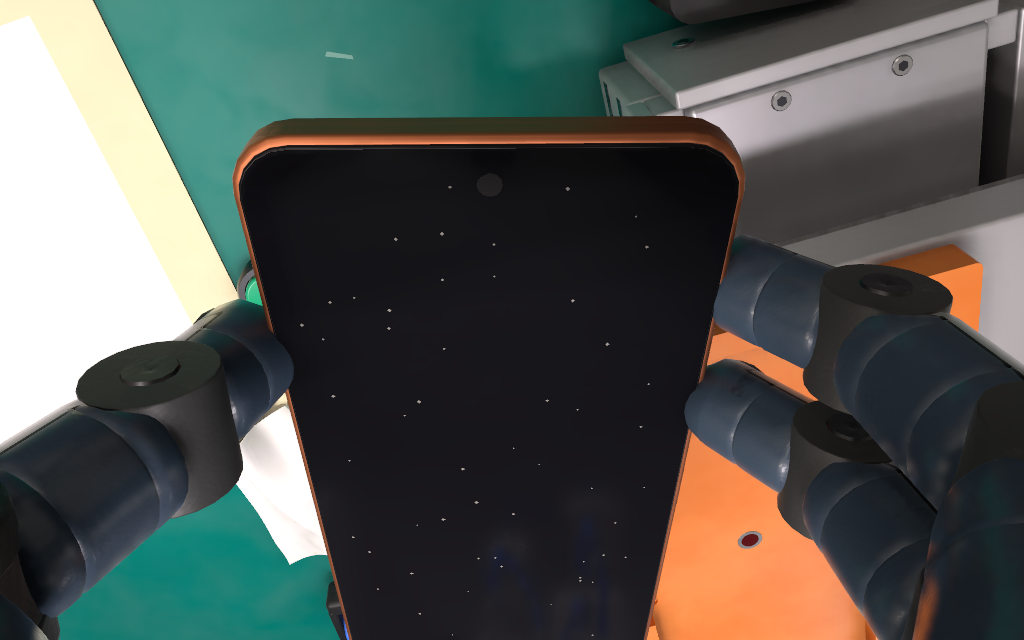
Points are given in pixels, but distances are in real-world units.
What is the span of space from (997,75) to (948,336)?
0.20m

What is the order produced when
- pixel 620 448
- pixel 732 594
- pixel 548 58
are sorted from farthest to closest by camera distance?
pixel 548 58
pixel 732 594
pixel 620 448

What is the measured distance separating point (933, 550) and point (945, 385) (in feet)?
0.07

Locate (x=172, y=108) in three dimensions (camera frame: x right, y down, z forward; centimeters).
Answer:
(-12.4, -7.7, 27.5)

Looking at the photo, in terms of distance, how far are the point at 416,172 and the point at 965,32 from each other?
0.20 m

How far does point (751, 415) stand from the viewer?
4.70 inches

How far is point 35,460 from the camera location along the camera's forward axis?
84 mm

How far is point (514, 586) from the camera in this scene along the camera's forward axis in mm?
165

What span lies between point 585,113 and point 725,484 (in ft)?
0.49

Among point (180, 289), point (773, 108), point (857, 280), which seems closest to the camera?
point (857, 280)

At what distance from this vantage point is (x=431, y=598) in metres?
0.17

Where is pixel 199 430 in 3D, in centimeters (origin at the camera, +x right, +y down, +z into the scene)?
(-4.2, 1.5, 10.1)

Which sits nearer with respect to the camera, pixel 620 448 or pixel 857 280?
pixel 857 280

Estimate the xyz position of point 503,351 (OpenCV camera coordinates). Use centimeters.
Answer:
(-0.1, 0.5, 12.2)

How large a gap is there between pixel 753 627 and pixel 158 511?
231 millimetres

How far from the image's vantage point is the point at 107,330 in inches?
12.52

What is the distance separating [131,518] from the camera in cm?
9.0

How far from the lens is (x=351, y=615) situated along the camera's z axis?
0.561ft

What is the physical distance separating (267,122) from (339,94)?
2.9 centimetres

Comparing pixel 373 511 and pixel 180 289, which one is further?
pixel 180 289

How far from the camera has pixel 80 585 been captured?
85 mm

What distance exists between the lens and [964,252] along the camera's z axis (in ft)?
0.63

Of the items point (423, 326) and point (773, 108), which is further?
point (773, 108)
